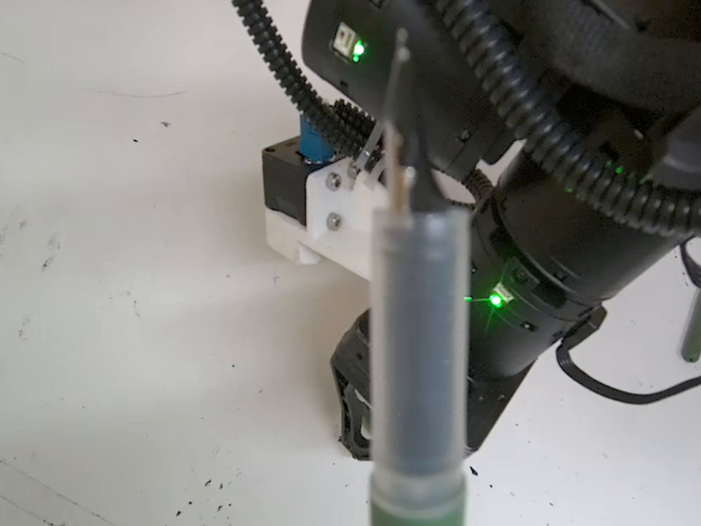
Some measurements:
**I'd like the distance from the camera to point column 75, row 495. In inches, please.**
9.9 inches

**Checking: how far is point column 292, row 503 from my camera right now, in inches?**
10.2 inches

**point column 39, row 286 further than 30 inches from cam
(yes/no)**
no

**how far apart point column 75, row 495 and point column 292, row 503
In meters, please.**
0.102 meters

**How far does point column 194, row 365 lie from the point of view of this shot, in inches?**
11.7 inches

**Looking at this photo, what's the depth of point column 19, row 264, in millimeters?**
319 millimeters

